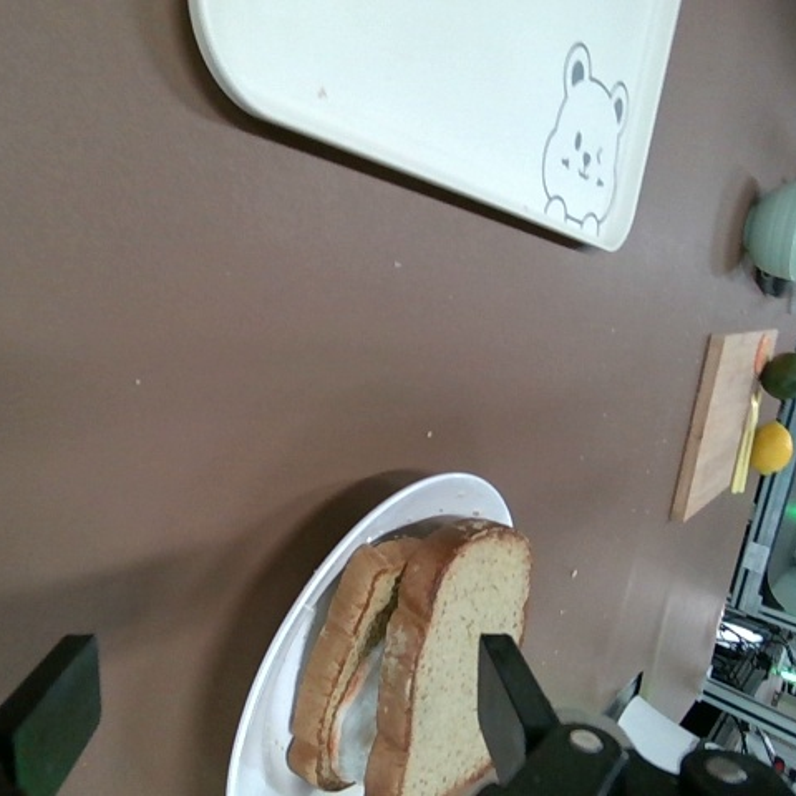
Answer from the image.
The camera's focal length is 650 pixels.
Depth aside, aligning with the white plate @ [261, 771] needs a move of one inch to the left and four inches down.
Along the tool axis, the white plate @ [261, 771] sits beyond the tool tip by four inches.
